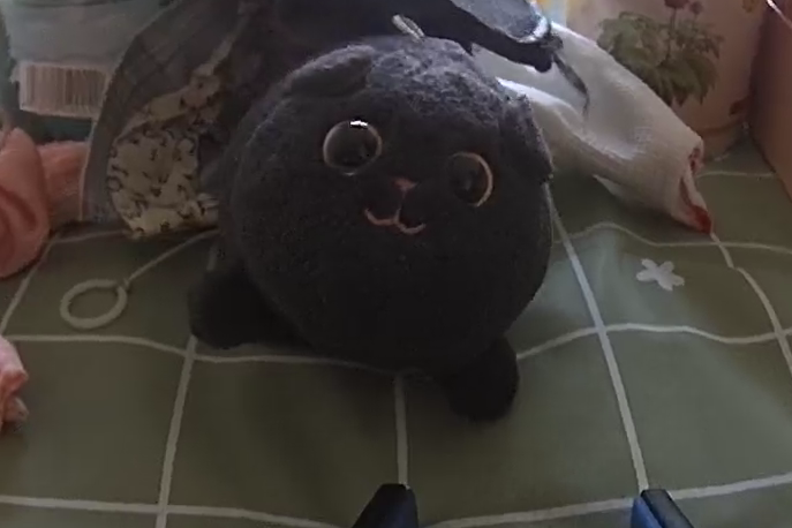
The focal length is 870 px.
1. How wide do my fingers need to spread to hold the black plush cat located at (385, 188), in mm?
about 67 mm
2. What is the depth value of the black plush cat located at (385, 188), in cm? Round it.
about 15 cm
